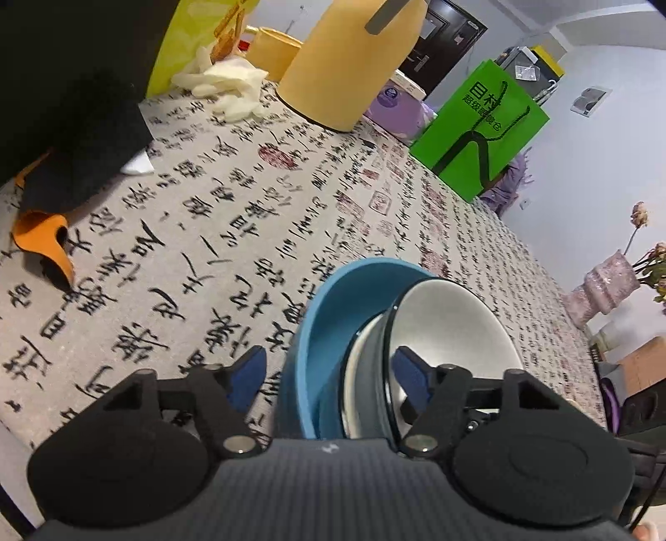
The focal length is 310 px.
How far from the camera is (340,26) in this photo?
31.7 cm

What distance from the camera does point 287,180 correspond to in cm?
28.8

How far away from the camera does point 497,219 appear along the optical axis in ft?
2.39

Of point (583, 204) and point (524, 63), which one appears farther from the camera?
point (524, 63)

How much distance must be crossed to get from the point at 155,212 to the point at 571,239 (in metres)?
1.78

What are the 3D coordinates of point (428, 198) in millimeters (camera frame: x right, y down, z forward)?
(159, -129, 483)

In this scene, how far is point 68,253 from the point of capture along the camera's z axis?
131 mm

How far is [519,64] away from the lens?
81.61 inches

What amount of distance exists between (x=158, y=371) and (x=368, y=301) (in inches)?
4.64

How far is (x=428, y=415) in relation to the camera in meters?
0.07

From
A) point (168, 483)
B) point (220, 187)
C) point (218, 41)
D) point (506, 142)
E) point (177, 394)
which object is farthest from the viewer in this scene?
point (506, 142)

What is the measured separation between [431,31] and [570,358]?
483.4cm

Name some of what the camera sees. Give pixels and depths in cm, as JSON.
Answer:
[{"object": "tall yellow plastic jug", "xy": [349, 62], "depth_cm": 34.9}]

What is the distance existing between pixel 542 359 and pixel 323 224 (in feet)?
1.34

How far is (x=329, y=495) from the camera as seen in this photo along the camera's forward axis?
4.5cm

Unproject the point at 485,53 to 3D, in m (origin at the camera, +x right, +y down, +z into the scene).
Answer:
(2.282, -3.306, 3.274)

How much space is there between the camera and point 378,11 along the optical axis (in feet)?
0.90

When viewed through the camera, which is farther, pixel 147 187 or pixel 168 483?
pixel 147 187
